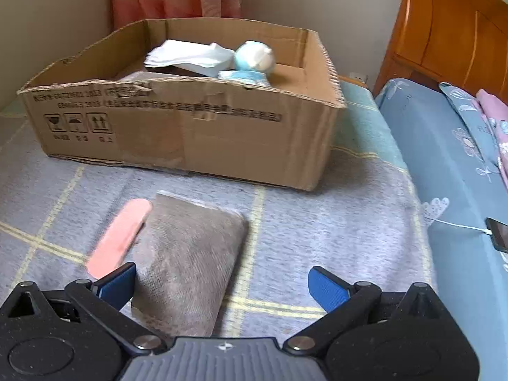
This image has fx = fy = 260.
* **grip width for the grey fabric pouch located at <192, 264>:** 63 mm.
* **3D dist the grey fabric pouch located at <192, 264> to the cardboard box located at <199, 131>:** 82 mm.
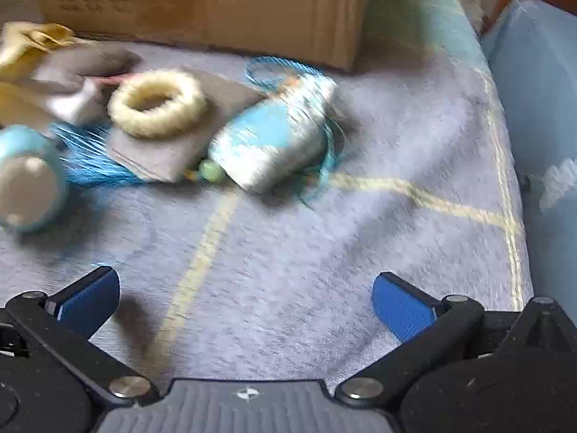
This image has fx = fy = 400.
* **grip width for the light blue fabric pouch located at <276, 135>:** 41 mm.
